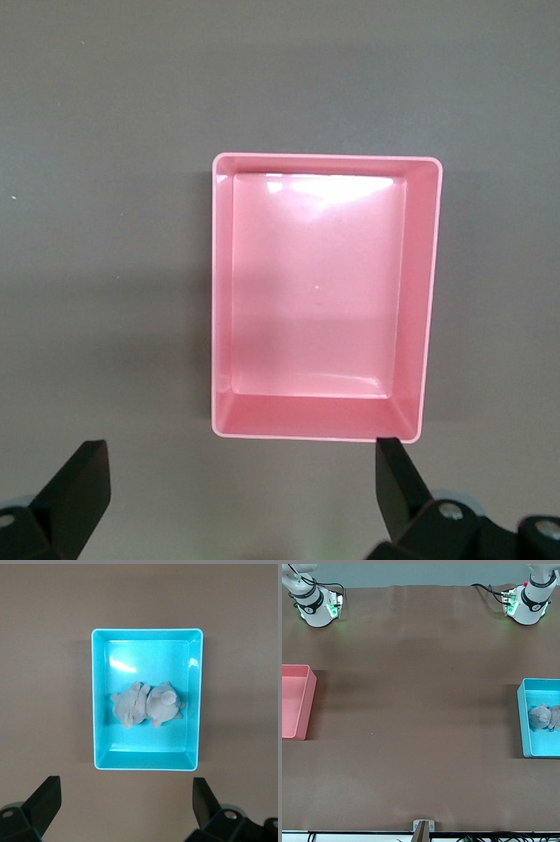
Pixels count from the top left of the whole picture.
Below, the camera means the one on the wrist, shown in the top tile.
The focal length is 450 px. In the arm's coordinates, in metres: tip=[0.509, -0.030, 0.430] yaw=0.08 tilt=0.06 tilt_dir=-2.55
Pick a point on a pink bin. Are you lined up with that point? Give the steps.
Pink bin: at (316, 413)
Spot straight below the gripper: (279, 279)
Gap right in the picture ≈ 0.048 m
Gap up in the picture ≈ -0.167 m
Picture right, in the arm's axes = (cos(yaw), sin(yaw)) = (cos(0.08), sin(0.08)) = (0.997, 0.080)
Picture up, in the arm's axes = (-sin(yaw), cos(yaw)) = (-0.080, 0.997)
Move = gap right · picture right + gap up · picture up = 0.048 · (0.997, 0.080) + (-0.167) · (-0.080, 0.997) = (0.061, -0.163) m
New position = tip + move = (0.509, -0.030) + (0.061, -0.163) = (0.570, -0.193) m
Length of the move = √(0.061² + (-0.163)²) = 0.174 m
Lined up (within 0.02 m)? 0.174 ≥ 0.02, so no
